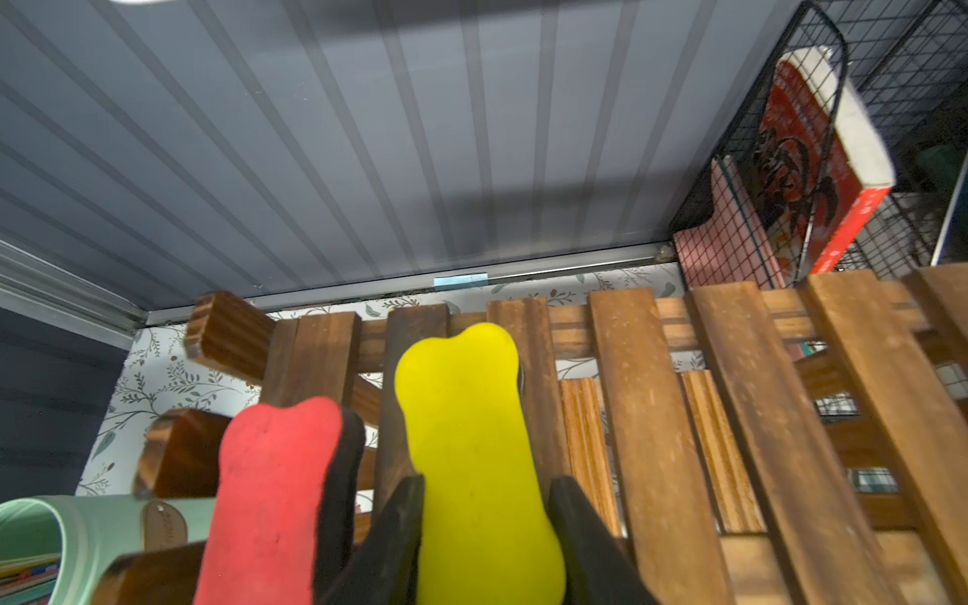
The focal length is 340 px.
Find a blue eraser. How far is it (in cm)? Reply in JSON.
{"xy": [472, 280], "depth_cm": 45.9}
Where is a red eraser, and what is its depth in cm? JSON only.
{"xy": [290, 452], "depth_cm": 9.8}
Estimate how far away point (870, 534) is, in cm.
9.8
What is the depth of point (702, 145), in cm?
33.9
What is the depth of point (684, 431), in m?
0.113
